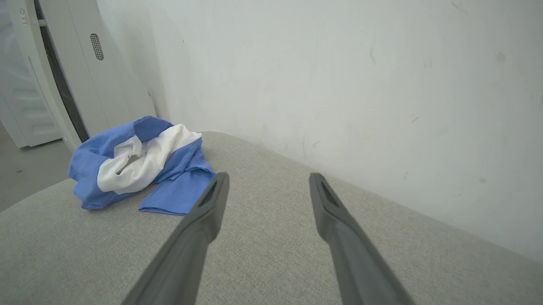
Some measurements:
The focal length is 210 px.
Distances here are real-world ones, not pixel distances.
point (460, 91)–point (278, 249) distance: 41 cm
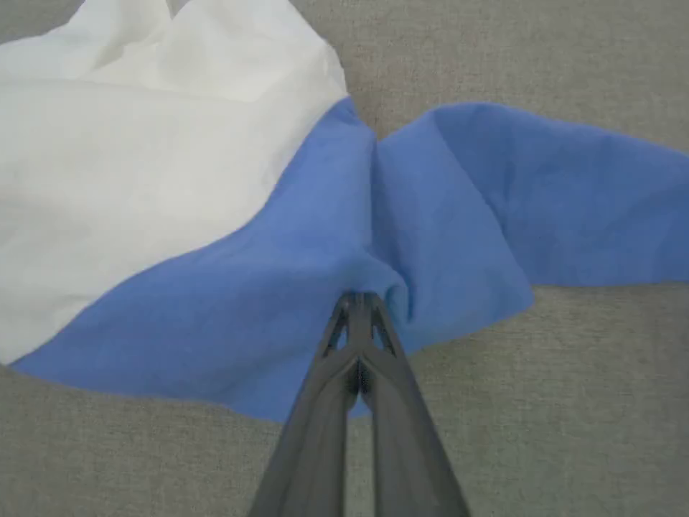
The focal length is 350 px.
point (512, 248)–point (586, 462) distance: 9 cm
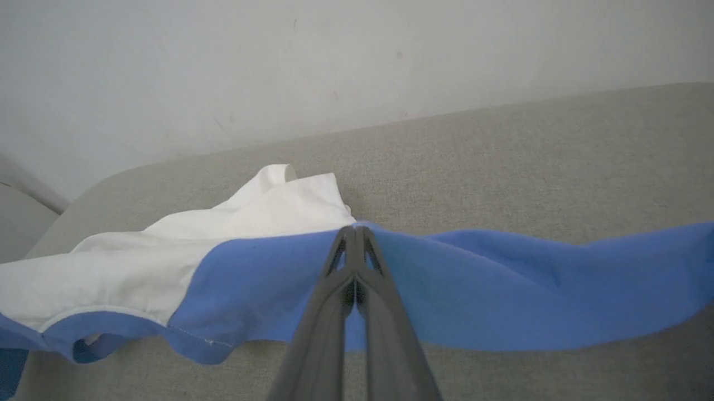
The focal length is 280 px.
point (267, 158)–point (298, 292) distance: 31 cm
